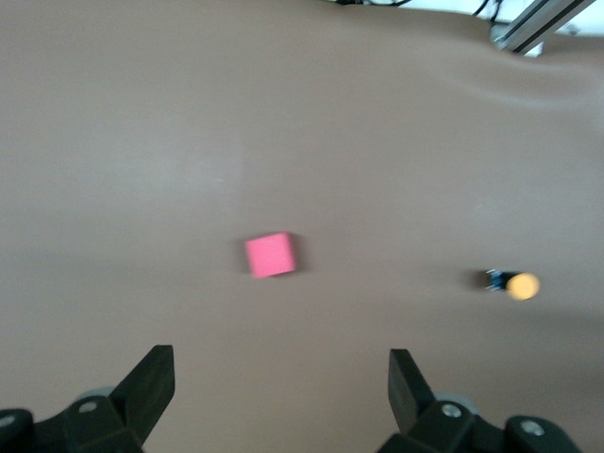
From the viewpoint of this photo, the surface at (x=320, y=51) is 60.2 centimetres away.
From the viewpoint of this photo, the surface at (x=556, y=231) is 60.3 centimetres away.
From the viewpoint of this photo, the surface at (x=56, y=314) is 64.4 centimetres away.
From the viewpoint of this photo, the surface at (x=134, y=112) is 62.0 centimetres away.
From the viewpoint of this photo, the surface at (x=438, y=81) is 59.6 centimetres away.
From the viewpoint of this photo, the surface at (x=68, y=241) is 63.6 centimetres away.
